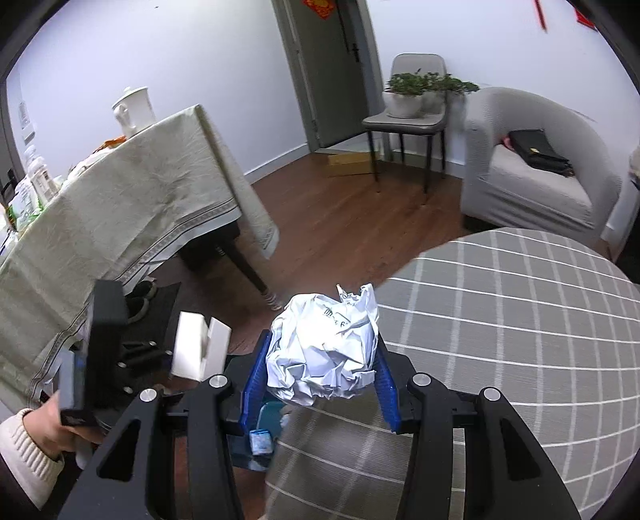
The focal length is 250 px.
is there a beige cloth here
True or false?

true

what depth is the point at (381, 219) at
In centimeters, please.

about 116.1 centimeters

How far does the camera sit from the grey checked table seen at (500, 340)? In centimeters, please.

about 14.8 centimeters

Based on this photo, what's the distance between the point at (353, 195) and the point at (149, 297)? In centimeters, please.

about 129.1 centimeters

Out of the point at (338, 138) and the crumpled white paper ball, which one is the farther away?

the point at (338, 138)

